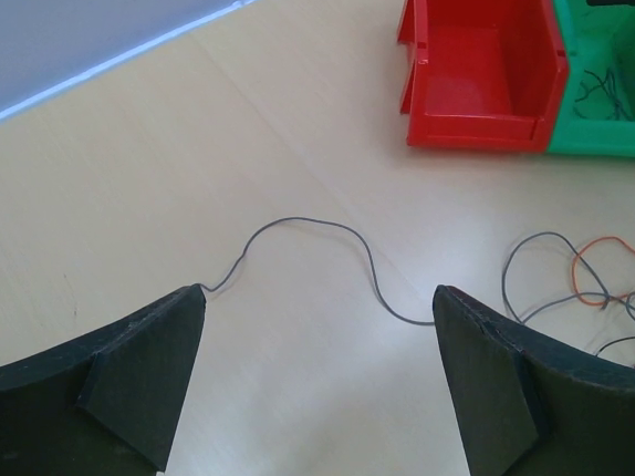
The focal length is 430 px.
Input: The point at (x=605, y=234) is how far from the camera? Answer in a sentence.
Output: From the viewpoint of this photo, the point at (x=605, y=234) is 35.8 cm away.
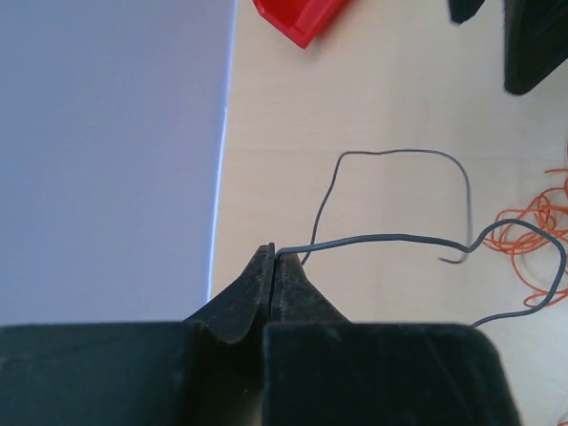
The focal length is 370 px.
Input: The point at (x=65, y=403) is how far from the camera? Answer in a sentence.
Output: From the viewpoint of this photo, the point at (x=65, y=403) is 3.0 cm away.
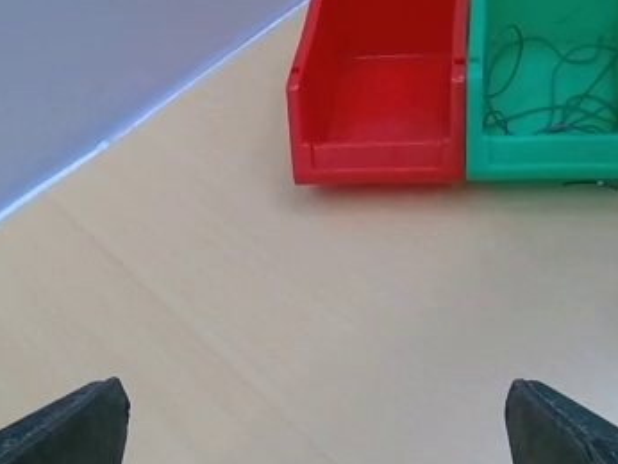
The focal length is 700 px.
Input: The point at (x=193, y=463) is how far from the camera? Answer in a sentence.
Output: From the viewpoint of this photo, the point at (x=193, y=463) is 40.3 cm away.
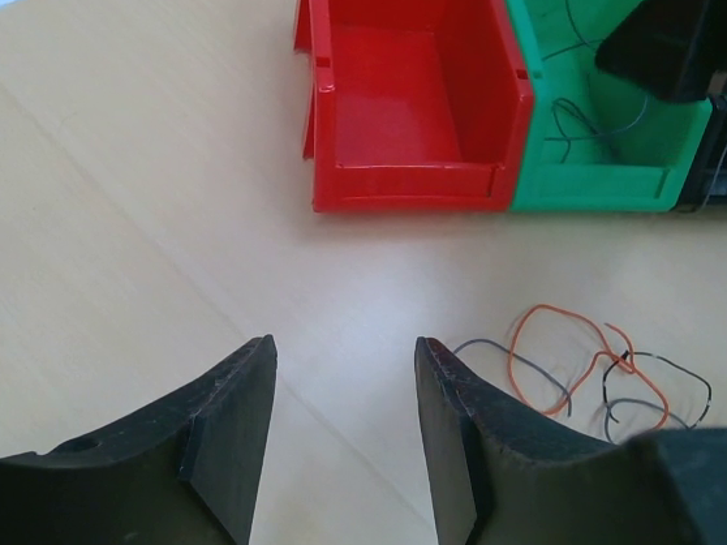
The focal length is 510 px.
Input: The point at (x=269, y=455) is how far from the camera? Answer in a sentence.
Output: From the viewpoint of this photo, the point at (x=269, y=455) is 25.4 cm away.
